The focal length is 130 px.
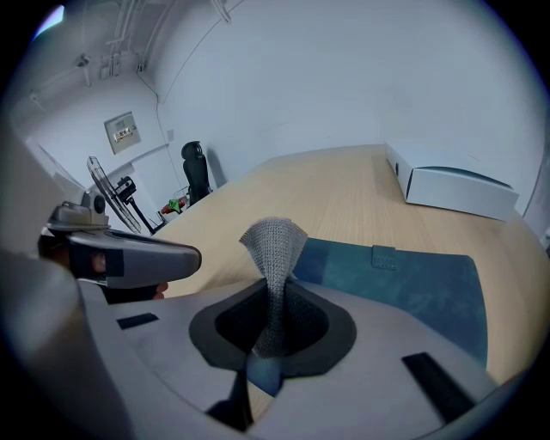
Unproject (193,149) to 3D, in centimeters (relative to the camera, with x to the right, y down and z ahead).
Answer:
(-86.4, -69.2, 114.1)

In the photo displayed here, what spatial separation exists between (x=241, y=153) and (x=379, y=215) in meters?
1.240

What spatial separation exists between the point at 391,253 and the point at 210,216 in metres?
0.397

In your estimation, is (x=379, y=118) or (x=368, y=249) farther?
(x=379, y=118)

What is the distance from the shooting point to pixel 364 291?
84mm

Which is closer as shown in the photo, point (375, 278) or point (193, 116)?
point (375, 278)

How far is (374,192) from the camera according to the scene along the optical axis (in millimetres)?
221

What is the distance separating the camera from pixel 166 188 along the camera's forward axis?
182.4 cm

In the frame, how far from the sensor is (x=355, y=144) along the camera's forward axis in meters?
0.649

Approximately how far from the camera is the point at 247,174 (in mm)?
657

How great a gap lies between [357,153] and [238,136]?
100.0 cm

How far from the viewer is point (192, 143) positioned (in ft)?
3.636

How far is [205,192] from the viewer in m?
1.415

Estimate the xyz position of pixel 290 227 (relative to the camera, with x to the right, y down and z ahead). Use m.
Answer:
(0.012, 0.010, 0.110)

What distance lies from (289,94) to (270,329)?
1051mm

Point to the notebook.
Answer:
(404, 283)

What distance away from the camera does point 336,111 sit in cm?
59.6
